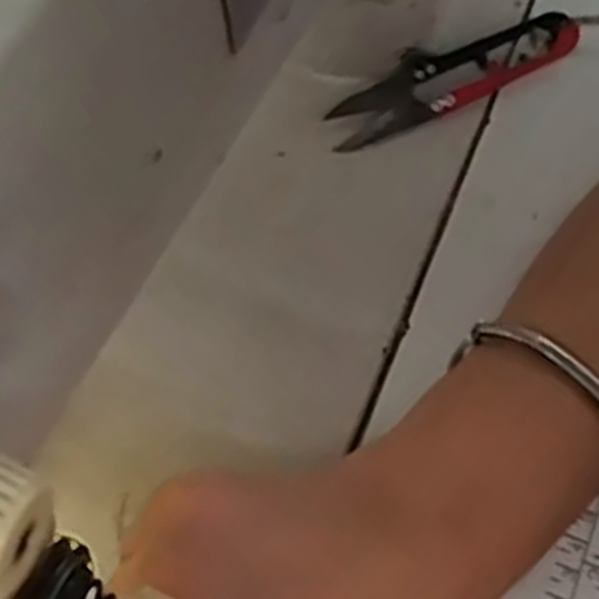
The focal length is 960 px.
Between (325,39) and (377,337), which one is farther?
(325,39)

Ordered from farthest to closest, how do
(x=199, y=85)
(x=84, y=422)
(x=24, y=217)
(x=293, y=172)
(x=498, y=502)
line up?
(x=293, y=172), (x=84, y=422), (x=498, y=502), (x=199, y=85), (x=24, y=217)

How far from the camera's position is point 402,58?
0.373 meters

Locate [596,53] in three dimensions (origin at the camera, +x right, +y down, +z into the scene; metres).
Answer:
(0.118, -0.097, 0.390)

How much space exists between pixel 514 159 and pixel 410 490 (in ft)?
0.518

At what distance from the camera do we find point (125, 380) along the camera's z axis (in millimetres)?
328

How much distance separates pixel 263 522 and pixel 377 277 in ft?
0.398

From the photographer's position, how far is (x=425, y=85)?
1.238 ft

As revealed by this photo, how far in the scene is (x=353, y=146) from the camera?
0.368 m

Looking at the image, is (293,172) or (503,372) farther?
(293,172)

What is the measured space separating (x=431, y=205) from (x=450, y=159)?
22 millimetres

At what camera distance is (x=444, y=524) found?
0.252 meters

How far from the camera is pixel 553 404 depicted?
26.7 centimetres

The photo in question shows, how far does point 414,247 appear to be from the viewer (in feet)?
1.144

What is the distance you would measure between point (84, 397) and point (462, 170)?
0.162m

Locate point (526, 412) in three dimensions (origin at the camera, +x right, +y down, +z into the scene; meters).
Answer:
(0.063, 0.031, 0.267)

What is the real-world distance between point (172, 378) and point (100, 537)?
0.194 feet

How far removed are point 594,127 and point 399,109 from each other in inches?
2.95

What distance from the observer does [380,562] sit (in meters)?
0.246

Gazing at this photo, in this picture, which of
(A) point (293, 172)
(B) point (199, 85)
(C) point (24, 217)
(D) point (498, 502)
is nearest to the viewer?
(C) point (24, 217)

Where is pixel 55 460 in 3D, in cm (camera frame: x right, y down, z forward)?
(-8.0, 5.3, 31.0)

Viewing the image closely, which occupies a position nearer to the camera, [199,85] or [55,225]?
[55,225]

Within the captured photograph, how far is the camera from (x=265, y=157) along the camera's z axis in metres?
0.365
